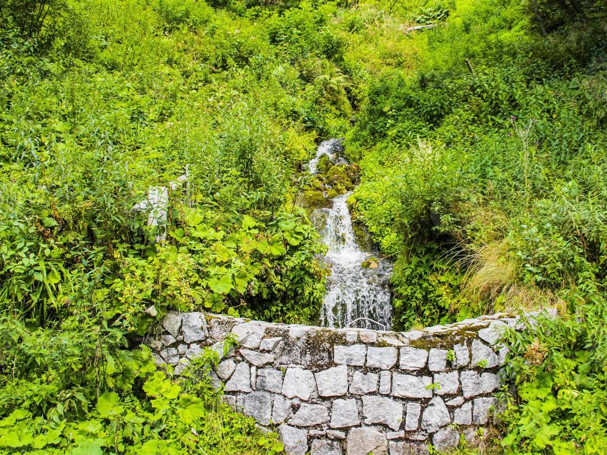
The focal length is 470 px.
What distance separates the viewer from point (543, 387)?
4.56 m

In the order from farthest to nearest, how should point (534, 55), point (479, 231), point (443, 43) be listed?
1. point (443, 43)
2. point (534, 55)
3. point (479, 231)

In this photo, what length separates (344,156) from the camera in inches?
475

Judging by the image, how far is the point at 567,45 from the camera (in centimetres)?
1016

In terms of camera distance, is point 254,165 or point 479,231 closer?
point 479,231

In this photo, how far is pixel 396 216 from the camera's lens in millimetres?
8118

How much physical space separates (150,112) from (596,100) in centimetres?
827

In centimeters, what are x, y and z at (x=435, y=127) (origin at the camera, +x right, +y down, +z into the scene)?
(306, -232, 1073)

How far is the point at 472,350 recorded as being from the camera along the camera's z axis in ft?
16.2

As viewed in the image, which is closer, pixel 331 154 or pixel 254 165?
pixel 254 165

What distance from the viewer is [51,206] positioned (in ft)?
18.0

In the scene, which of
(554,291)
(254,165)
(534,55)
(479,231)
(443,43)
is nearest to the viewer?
(554,291)

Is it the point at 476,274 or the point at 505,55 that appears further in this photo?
the point at 505,55

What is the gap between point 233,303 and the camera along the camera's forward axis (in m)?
6.16

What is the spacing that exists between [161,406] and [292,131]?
7778 millimetres

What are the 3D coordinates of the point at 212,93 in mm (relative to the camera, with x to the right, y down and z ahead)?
(-2175, -3244, 11609)

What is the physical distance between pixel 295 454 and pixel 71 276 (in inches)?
117

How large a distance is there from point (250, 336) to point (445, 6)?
17.1m

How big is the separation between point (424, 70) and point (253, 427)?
10890mm

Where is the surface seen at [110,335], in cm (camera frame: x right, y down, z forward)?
(-188, 106, 478)

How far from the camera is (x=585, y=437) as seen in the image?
399 centimetres

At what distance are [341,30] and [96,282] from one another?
13560 mm

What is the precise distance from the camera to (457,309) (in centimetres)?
629
